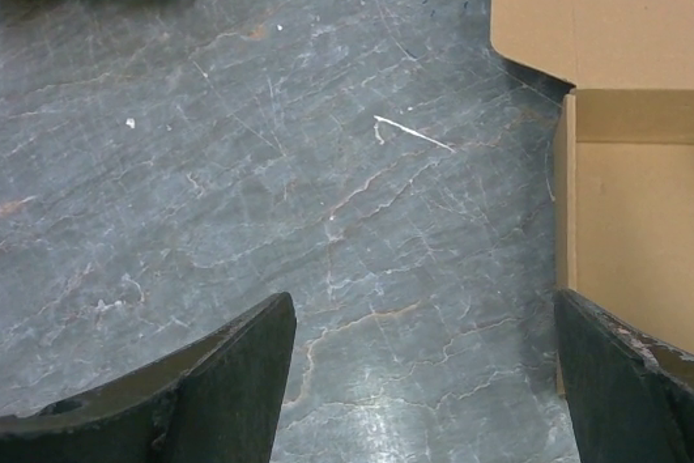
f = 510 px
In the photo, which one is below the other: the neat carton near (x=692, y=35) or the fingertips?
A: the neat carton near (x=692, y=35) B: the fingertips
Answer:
B
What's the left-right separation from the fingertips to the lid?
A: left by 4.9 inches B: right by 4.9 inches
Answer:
B
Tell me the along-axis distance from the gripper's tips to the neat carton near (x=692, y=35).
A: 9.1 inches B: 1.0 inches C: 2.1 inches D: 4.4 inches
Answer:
A
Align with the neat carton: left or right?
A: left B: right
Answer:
B
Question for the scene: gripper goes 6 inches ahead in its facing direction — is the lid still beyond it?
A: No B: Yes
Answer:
B
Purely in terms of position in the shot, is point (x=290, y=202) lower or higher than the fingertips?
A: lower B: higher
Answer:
B
